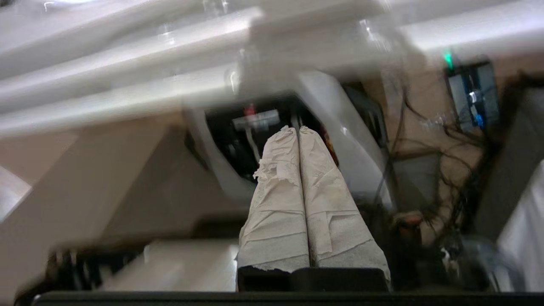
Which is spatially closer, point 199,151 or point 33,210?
point 199,151

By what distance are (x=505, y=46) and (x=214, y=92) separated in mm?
734

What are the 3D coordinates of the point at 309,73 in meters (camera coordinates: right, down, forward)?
(0.078, -0.169, 0.579)

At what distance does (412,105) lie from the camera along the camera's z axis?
84.2cm

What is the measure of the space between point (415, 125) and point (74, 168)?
1.326 meters

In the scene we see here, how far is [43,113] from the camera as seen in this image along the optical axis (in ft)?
4.103

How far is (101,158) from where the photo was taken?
1133 millimetres

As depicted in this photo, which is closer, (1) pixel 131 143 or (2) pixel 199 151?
(2) pixel 199 151

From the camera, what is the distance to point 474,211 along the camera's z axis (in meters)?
1.018

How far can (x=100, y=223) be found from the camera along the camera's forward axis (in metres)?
0.860

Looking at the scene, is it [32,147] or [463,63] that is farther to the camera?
[32,147]

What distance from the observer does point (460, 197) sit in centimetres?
103.3

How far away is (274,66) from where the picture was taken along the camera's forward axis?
0.577 meters

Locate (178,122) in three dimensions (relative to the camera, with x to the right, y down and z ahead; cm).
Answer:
(-38.3, -13.0, 112.5)

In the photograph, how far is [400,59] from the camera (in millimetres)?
754

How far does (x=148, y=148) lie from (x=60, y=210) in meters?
0.366

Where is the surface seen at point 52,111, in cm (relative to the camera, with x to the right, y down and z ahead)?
(-99.1, -19.0, 122.9)

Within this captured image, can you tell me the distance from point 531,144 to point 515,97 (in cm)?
15.9

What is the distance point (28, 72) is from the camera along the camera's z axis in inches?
40.83

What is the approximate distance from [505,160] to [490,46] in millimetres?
326

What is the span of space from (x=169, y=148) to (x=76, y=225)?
0.406 meters

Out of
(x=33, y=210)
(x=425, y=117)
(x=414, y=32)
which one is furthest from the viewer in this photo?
(x=33, y=210)

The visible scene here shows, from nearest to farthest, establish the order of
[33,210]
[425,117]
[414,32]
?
[414,32], [425,117], [33,210]
